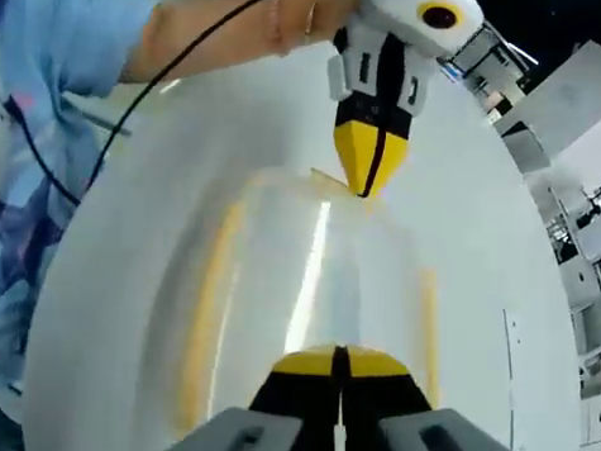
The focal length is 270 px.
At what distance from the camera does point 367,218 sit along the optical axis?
294mm

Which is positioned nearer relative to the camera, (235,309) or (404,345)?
(235,309)

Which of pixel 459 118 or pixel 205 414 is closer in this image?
pixel 205 414

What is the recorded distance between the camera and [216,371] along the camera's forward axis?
159 millimetres

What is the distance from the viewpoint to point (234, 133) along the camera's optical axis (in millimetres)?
278

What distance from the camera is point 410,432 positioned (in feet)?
0.151

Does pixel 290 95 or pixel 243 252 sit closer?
pixel 243 252

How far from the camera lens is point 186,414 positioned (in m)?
0.134

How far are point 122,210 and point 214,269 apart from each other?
0.312 feet

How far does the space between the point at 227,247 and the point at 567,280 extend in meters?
2.368

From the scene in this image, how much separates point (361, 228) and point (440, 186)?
235 millimetres

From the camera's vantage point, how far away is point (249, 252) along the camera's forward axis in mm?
217

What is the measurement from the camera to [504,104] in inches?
98.78

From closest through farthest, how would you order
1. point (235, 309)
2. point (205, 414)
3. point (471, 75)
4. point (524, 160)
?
point (205, 414) → point (235, 309) → point (524, 160) → point (471, 75)

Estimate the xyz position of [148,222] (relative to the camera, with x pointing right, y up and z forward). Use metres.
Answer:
(-0.125, 0.003, 0.192)

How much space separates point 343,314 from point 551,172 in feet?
9.778

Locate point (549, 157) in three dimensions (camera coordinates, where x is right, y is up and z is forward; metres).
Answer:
(2.411, 0.711, 1.697)

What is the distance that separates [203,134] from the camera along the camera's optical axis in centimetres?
25.8

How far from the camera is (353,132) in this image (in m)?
0.159

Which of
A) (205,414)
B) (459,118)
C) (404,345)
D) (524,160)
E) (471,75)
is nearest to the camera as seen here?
(205,414)

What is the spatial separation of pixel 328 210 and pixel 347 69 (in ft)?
0.500

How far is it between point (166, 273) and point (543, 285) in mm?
792

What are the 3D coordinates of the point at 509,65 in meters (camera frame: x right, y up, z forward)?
(4.000, 3.329, 3.367)
